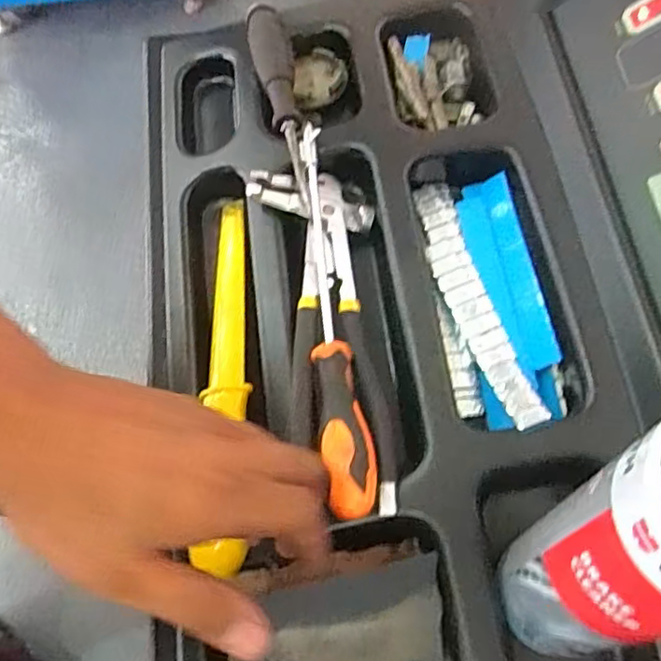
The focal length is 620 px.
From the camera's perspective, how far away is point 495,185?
42.4cm

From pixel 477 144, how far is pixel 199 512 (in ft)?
1.01

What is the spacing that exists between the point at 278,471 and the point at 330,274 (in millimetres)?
158

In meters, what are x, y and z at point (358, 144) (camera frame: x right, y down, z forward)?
(0.019, -0.129, 0.432)

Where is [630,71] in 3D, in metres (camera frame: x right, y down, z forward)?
(0.192, -0.166, 0.398)

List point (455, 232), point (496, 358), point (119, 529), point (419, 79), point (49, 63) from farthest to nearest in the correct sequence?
point (49, 63) > point (419, 79) > point (455, 232) > point (496, 358) > point (119, 529)

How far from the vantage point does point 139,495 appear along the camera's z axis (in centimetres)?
22.9

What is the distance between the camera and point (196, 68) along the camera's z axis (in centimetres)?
50.7

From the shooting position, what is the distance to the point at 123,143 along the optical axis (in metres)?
1.54

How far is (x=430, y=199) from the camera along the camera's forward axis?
16.95 inches

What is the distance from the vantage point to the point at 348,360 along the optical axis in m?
0.36

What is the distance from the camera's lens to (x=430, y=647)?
331 millimetres

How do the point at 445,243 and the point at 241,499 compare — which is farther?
the point at 445,243

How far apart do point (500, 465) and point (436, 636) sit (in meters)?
0.10

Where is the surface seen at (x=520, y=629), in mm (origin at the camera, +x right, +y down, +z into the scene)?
(99, 156, 324)

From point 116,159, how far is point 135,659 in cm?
112.0

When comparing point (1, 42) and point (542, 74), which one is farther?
point (1, 42)

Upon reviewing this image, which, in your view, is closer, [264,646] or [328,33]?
[264,646]

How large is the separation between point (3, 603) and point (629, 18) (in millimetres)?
1189

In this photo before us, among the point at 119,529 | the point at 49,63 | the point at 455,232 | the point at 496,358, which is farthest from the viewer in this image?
the point at 49,63

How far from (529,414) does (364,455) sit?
98 millimetres

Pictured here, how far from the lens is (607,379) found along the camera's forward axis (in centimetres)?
36.2

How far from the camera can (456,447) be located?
348mm
